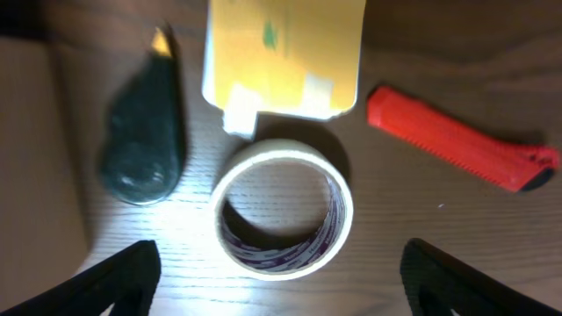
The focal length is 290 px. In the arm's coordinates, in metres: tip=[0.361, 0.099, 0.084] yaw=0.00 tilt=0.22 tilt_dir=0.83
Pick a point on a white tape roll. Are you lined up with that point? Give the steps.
White tape roll: pixel (277, 264)
Where the gripper would land: (257, 170)
Error right in the image ≈ 0.012 m
Error up in the image ≈ -0.064 m
Image right, in the arm's axes = (cos(yaw), sin(yaw)) = (cos(0.00), sin(0.00)) = (1.000, 0.000)
Image up, in the arm's axes = (-sin(yaw), cos(yaw)) = (0.000, 1.000)
Move = error right × image right + error up × image up = 0.012 × (1.000, 0.000) + (-0.064) × (0.000, 1.000) = (0.012, -0.064) m
Goal = tip + move = (0.361, 0.099) + (0.012, -0.064) = (0.373, 0.035) m
Distance to move = √(0.012² + (-0.064)²) = 0.065 m
Lined up (within 0.02 m)? 0.065 ≥ 0.02, so no
